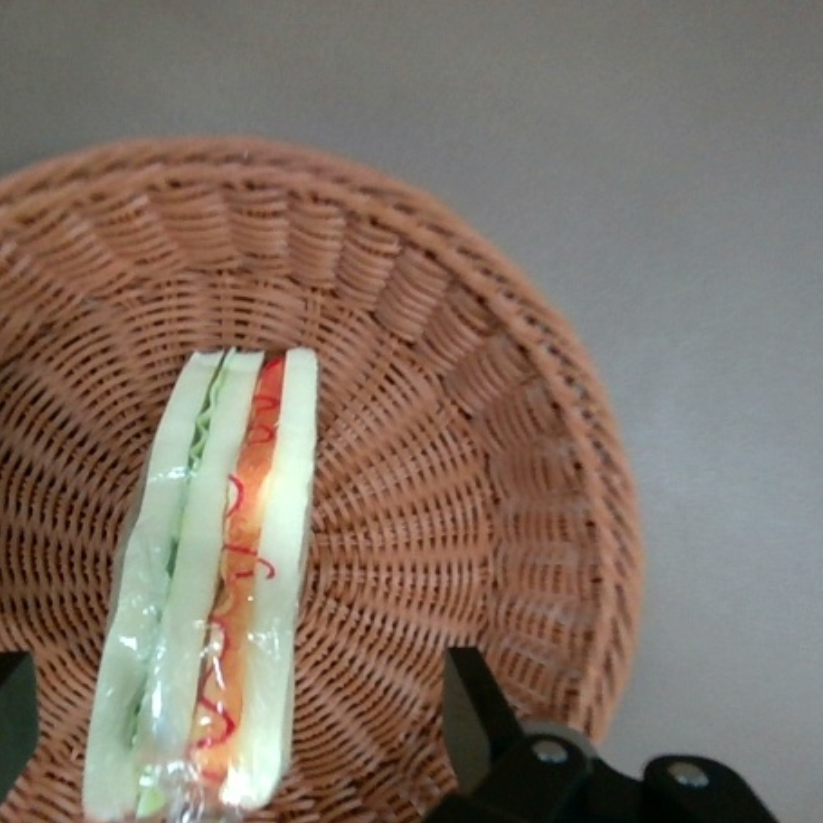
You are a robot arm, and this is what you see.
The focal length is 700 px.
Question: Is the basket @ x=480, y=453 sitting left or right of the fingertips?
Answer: right

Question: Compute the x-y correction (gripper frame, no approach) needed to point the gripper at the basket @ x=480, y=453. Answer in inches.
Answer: 2.6 to the right, 1.2 up

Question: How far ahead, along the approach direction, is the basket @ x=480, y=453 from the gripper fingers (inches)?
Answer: 4.5

